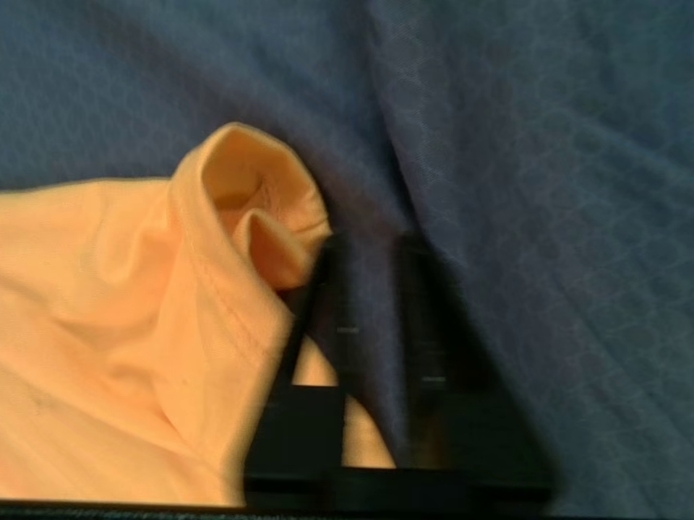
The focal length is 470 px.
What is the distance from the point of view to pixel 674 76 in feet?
0.342

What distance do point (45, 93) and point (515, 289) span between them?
179 mm

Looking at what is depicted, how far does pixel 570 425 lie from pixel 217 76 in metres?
0.145

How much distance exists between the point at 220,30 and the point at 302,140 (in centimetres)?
4.4

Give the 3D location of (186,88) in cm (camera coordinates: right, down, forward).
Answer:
(-5.2, -5.5, 14.6)

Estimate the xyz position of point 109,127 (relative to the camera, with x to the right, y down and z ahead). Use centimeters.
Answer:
(-8.6, -4.8, 16.3)

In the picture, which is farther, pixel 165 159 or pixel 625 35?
pixel 165 159

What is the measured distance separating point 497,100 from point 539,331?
0.063m

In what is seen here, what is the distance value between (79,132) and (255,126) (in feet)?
0.260

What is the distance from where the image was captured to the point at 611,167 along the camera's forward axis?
113 mm

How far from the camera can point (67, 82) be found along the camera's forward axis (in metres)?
0.163

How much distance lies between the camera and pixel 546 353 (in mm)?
130

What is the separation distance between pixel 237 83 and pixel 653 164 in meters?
0.113

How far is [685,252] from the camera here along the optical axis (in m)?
0.112

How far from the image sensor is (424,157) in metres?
0.119

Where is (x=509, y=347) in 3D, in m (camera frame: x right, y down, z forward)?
(0.046, 0.025, 0.133)

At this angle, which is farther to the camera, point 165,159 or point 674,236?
point 165,159

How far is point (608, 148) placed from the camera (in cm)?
11.2

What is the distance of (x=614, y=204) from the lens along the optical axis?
0.115 meters

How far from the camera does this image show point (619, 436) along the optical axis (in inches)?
5.03

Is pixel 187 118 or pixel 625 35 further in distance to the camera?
pixel 187 118
